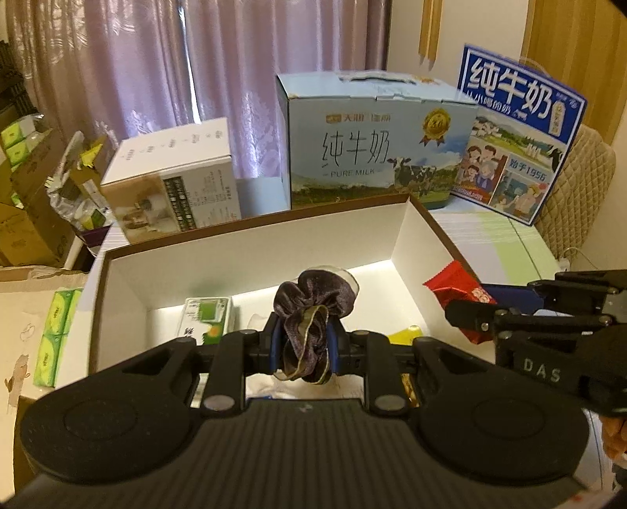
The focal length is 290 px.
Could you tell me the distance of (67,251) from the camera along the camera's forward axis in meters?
0.817

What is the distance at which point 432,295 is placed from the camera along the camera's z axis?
0.312m

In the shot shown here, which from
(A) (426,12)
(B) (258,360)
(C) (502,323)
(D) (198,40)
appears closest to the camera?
(B) (258,360)

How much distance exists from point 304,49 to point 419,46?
0.527 m

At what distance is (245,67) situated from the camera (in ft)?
3.483

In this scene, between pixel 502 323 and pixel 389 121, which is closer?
pixel 502 323

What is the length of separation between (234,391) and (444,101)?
400mm

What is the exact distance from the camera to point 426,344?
92 mm

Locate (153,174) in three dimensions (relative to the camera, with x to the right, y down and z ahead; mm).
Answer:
(-187, -92, 319)

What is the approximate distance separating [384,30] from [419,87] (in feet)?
3.005

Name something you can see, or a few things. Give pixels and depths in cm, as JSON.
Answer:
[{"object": "yellow packet", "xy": [405, 337], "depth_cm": 31.5}, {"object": "scrunchie", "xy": [303, 325], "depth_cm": 13.4}, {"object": "open brown box", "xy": [251, 251], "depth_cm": 30.9}, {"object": "red candy packet", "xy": [456, 287], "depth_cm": 17.4}, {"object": "green-and-white carton", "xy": [204, 320], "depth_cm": 29.0}]

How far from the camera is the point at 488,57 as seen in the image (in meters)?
0.307

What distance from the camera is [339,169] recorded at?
0.375 meters

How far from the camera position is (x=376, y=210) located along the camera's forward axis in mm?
318

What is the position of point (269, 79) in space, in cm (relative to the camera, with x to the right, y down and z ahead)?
(-15.7, -74.2, 112.4)

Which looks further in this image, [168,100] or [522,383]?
[168,100]

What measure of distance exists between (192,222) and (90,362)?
0.826 ft

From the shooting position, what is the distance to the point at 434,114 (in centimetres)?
33.2
